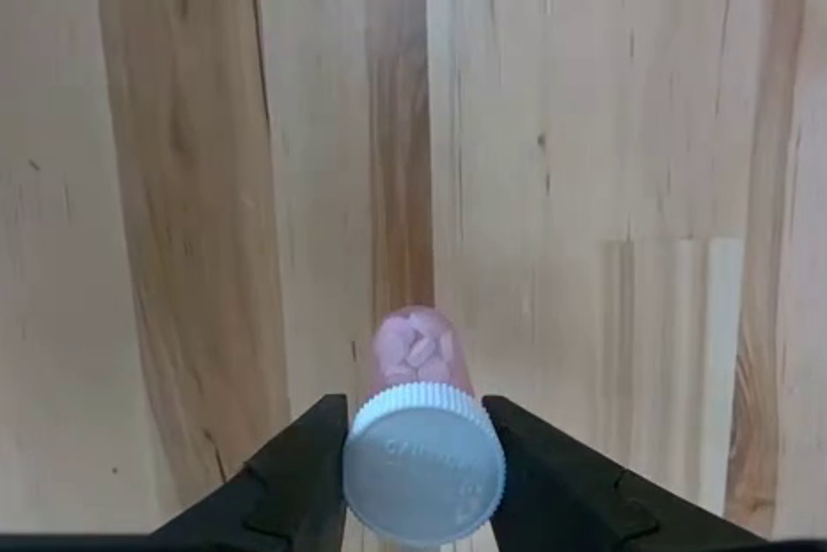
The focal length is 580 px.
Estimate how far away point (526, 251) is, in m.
0.164
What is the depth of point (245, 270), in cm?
16.7
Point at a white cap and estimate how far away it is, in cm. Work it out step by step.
Location: (425, 458)
Opposite edges: (425, 382), (425, 545)
Size in pixels = 545 - 382 = 163 px
Physical size ~ 2.7 cm
Depth = focal length * physical size / size in pixels = 580 * 2.7 / 163 = 9.6 cm
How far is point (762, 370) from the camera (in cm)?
16.9
